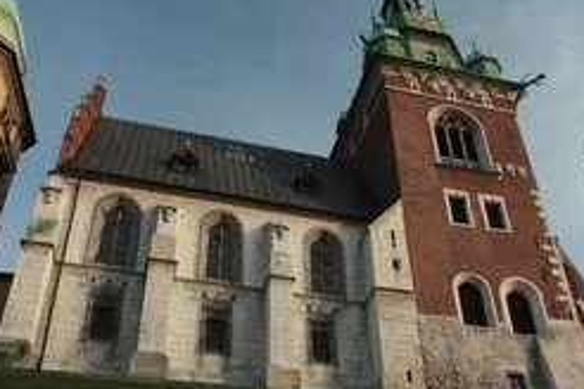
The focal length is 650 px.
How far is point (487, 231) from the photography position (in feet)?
87.0

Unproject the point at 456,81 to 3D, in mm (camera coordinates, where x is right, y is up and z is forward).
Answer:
(8389, 5541, 33075)

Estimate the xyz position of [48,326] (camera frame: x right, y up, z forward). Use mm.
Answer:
(-7030, -3999, 20183)

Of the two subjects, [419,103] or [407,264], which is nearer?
[407,264]

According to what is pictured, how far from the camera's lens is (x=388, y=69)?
32584mm

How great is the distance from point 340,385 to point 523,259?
10.0m

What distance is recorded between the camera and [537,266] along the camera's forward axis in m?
25.5

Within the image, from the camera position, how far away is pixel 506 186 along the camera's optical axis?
28687mm

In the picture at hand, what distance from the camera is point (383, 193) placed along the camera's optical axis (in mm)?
28978

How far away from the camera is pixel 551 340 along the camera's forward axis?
22.8 metres

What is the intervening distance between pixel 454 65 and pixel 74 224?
22879mm

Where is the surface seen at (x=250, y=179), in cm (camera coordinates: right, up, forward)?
(-154, 49, 2780)

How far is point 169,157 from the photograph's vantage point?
27.9 metres

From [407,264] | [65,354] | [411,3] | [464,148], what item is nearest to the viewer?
[65,354]

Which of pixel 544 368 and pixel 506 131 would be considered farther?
pixel 506 131

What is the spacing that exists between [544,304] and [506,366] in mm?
3614

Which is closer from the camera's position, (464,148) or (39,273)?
(39,273)

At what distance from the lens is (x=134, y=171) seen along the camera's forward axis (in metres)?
25.7

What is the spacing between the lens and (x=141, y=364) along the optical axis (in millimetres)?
19396

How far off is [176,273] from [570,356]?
1432 cm

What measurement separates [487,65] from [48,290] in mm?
24850

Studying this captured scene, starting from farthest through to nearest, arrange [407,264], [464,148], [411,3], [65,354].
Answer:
[411,3], [464,148], [407,264], [65,354]

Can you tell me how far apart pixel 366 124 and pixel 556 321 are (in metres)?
14.4
